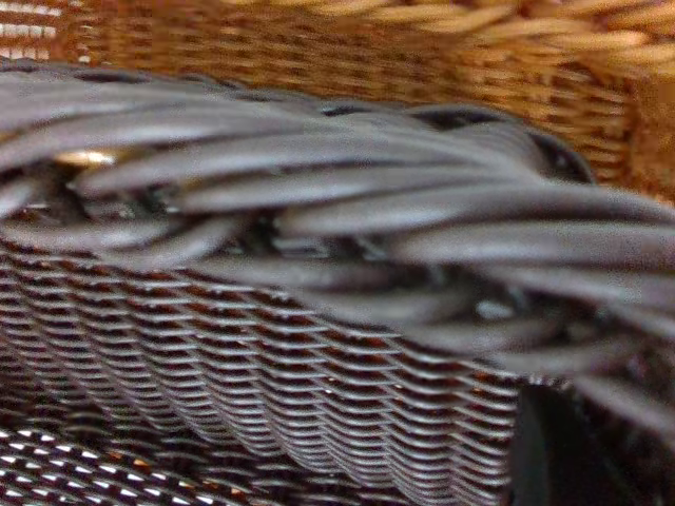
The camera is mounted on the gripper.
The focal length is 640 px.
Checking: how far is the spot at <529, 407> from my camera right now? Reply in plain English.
11.5 centimetres, roughly.
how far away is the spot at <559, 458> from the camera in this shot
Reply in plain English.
9.8 centimetres.
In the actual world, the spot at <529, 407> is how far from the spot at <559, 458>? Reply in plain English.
Looks like 1.8 centimetres.
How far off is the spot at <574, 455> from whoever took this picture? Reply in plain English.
The camera is 9.8 centimetres from the spot at <574, 455>.
